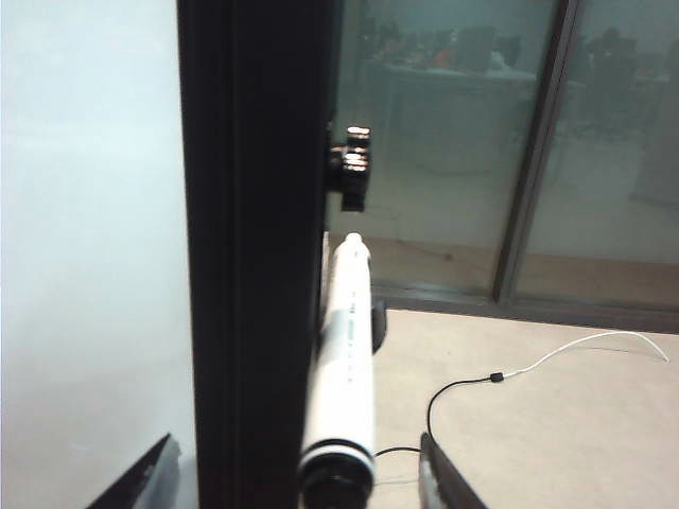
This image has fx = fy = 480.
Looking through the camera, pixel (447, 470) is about 0.09 m away.
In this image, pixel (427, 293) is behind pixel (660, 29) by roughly 0.41 m.
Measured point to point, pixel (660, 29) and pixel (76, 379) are 1.75 m apart.
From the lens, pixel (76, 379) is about 0.16 m away.
